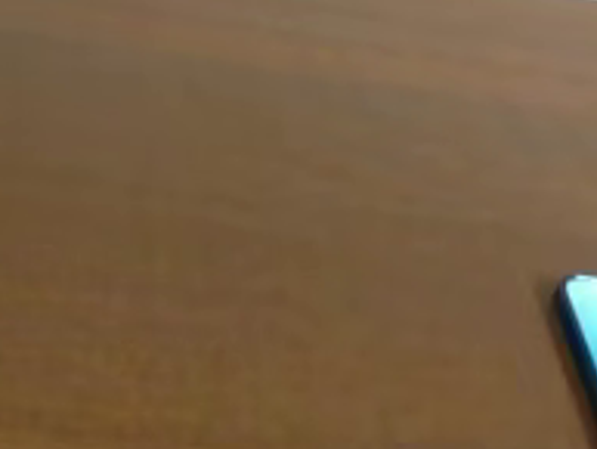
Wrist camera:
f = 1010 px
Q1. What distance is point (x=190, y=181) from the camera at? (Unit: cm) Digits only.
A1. 41

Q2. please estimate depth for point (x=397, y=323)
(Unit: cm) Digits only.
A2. 38

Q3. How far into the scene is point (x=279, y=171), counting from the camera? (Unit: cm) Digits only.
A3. 43

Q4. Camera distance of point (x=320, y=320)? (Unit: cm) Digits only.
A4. 37

